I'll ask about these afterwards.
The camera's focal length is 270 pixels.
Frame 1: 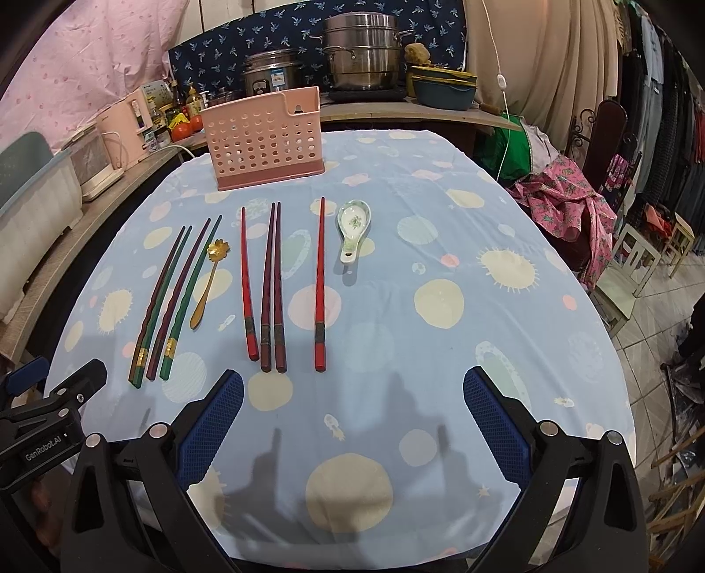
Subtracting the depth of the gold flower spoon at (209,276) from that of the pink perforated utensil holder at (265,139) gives 8.5 centimeters.
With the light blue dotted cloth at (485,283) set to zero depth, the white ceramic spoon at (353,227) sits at 6.1 centimeters.
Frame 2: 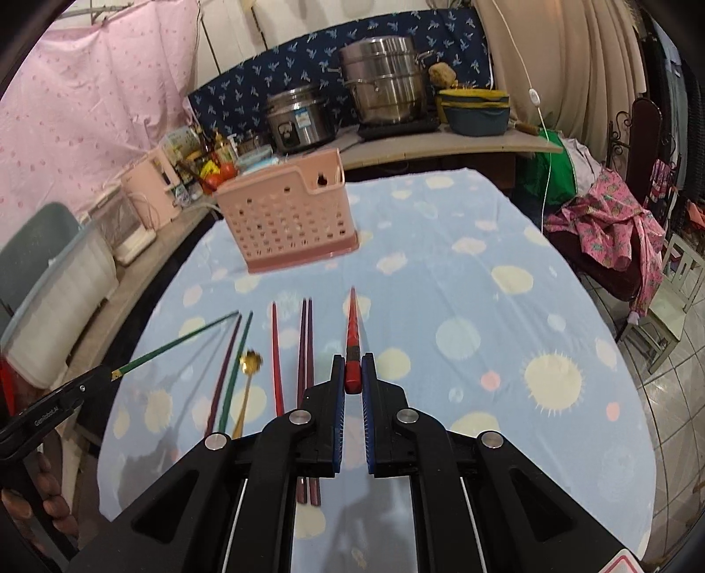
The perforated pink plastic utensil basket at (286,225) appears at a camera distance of 37.0 centimeters.
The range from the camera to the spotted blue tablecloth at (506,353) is 23.0 centimeters.
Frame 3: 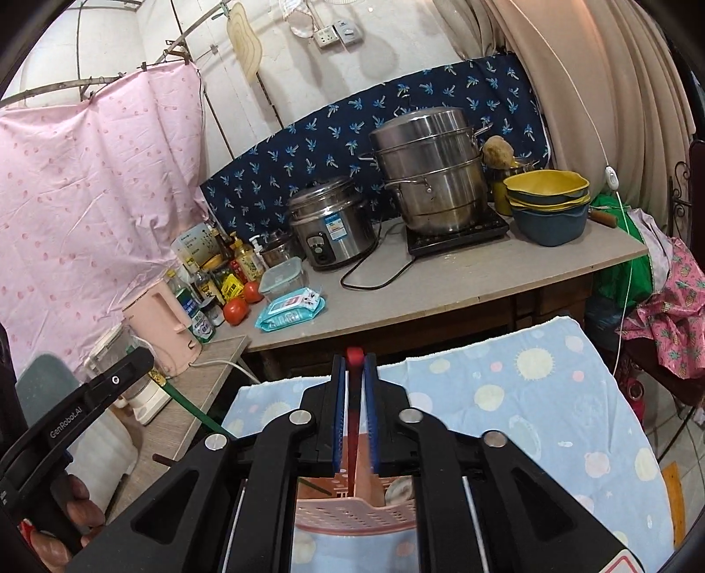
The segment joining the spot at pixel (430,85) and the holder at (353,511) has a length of 111.2 centimeters.
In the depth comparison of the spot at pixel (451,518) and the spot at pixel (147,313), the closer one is the spot at pixel (451,518).
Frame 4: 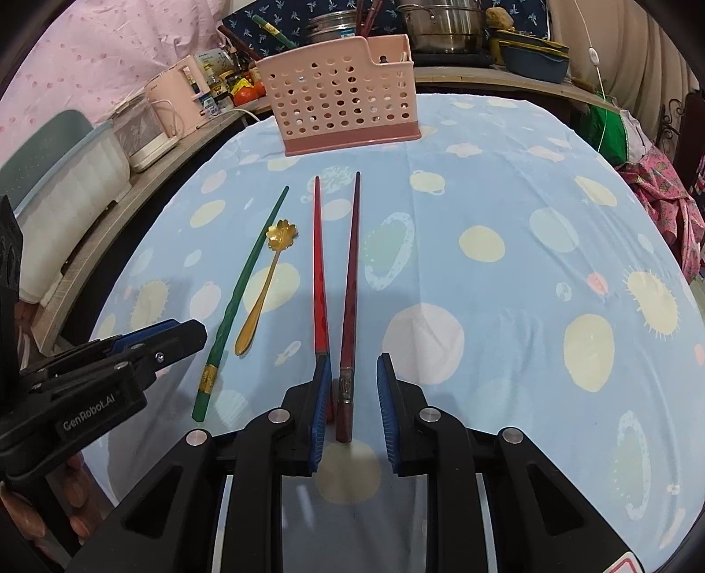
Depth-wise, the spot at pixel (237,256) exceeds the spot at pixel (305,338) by 6.3 centimeters.
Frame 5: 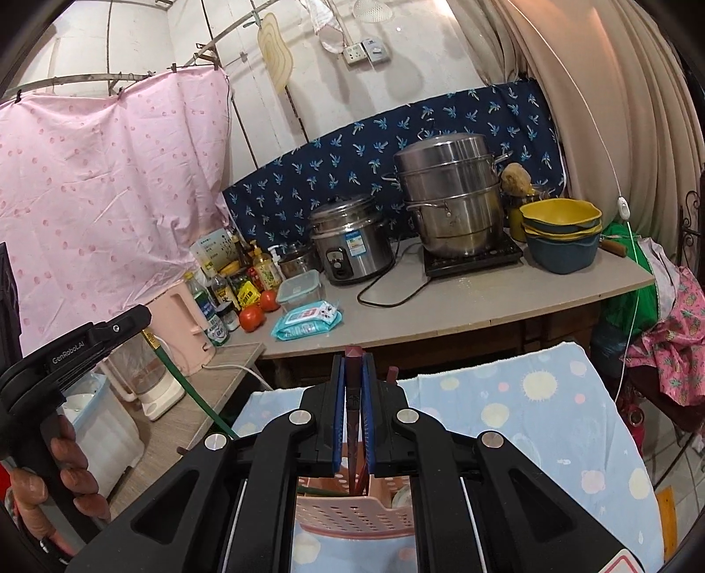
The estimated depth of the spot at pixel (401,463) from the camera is 6.4 centimeters.
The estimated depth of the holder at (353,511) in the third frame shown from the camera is 18.4 centimeters.
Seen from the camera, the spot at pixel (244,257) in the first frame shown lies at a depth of 27.4 centimeters.
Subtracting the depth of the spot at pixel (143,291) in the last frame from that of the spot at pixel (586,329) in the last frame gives -13.3 centimeters.
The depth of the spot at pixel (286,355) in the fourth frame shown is 15.9 centimeters.
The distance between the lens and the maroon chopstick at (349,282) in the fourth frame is 18.1 centimeters.
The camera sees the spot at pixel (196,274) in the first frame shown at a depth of 26.4 centimeters.
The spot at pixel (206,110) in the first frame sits 29.4 centimeters from the camera.
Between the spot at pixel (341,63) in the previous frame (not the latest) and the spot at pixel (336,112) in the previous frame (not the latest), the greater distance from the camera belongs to the spot at pixel (336,112) in the previous frame (not the latest).
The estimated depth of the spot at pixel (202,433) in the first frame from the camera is 7.2 centimeters.
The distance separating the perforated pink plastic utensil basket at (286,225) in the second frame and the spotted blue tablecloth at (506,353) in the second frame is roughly 32.0 centimeters.
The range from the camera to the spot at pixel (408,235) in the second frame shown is 40.1 centimeters.
